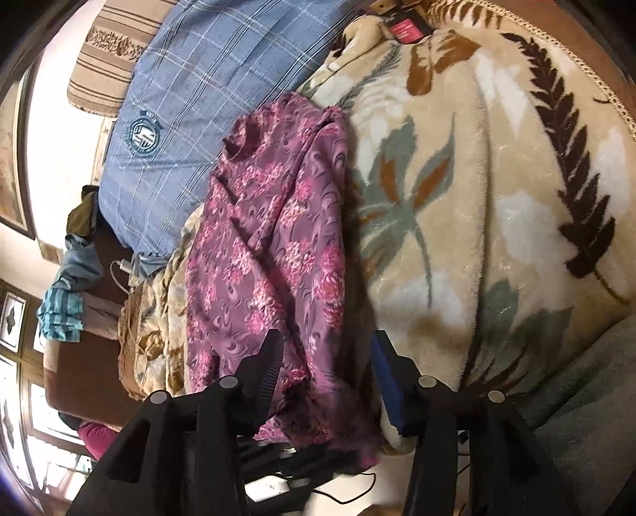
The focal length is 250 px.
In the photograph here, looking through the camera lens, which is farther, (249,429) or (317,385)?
(317,385)

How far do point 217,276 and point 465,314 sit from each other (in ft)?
0.910

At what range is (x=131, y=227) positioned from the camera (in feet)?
2.162

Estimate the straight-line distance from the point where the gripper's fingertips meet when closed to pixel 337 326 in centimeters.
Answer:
3.3

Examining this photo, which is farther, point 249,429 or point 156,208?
point 156,208

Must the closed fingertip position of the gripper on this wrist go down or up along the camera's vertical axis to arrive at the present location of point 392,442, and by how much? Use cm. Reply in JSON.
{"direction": "down", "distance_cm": 8.3}

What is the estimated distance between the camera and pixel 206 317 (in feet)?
1.003

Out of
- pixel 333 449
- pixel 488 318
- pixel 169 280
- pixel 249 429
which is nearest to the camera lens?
pixel 249 429

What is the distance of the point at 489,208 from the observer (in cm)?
11.3

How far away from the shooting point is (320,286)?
6.82 inches

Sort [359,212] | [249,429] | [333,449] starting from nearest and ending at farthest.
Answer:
[249,429] → [333,449] → [359,212]

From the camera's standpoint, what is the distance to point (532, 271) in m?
0.096

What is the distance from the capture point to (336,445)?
13.5cm

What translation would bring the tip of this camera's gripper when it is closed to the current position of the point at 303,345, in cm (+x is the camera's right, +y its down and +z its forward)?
(-1.6, 2.3, 5.9)

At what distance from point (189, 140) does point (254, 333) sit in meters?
0.490

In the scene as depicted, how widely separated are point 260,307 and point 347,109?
24.2 cm

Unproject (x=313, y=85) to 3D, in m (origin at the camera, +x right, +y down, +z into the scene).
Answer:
(-0.014, -0.314, 0.325)

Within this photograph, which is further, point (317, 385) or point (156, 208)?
point (156, 208)

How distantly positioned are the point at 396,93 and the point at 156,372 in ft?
2.483

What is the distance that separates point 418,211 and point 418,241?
2.1cm

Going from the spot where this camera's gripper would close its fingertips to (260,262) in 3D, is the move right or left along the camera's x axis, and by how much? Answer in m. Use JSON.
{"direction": "left", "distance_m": 0.071}

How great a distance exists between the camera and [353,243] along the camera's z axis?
0.611 feet

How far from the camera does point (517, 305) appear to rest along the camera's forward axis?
0.333 ft

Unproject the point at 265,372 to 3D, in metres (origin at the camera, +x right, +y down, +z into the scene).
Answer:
(-0.022, 0.039, 0.088)

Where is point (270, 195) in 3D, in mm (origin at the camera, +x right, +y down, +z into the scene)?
(-62, -94, 285)

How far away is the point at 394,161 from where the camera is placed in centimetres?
17.5

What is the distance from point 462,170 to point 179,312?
1.875 ft
